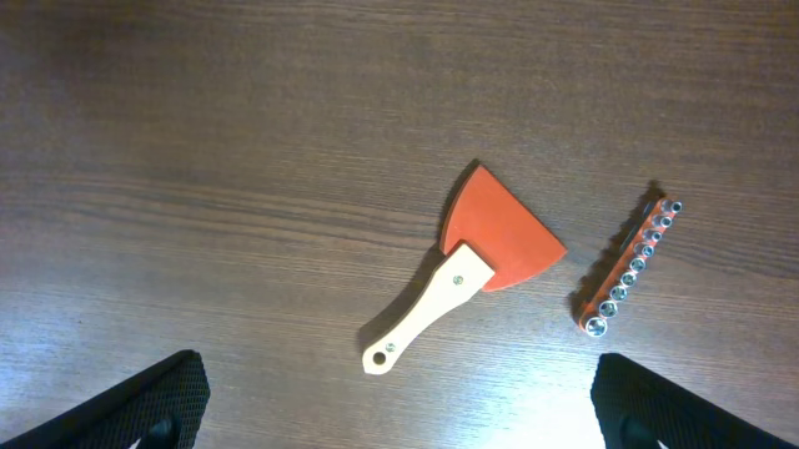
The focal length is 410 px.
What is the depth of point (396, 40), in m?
0.318
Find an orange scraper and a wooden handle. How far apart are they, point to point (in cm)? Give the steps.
Orange scraper: at (501, 247), depth: about 31.6 cm
Wooden handle: at (462, 275), depth: about 31.2 cm
Offset across the image: about 3.7 cm
Depth offset = 31.6 - 31.2 = 0.4 cm
Total distance = sqrt(offset across the image^2 + depth offset^2) = sqrt(3.7^2 + 0.4^2) = 3.7 cm
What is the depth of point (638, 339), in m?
0.328
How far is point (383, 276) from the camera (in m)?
0.331
